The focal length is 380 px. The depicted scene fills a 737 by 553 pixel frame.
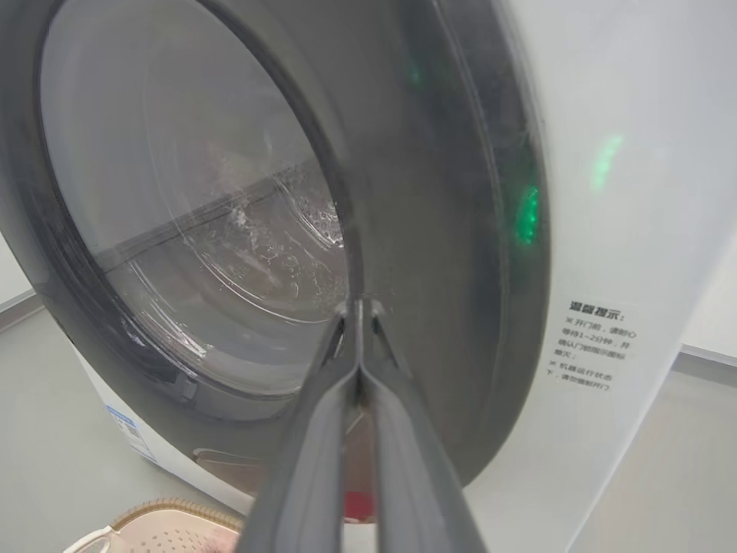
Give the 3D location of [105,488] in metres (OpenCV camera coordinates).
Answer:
(-0.395, 0.319, 0.536)

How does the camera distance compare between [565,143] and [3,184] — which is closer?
[565,143]

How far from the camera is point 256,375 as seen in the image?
0.311m

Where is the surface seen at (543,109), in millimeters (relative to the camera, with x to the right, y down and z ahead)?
(59, -57, 131)

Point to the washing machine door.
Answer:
(459,231)

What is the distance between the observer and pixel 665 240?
0.137 m

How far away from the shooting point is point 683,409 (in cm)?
72.9

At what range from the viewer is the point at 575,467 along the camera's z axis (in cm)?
20.4

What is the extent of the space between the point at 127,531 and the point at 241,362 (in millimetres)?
252

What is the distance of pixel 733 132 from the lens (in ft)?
0.380

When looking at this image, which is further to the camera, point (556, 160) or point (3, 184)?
point (3, 184)

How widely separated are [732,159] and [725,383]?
2.763 feet

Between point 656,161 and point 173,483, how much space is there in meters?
0.676

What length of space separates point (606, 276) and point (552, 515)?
0.163 m

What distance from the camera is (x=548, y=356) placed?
17.9 centimetres

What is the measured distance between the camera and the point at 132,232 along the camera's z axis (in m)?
0.314

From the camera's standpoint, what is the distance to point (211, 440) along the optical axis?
1.024 ft

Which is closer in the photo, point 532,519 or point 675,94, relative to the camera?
point 675,94
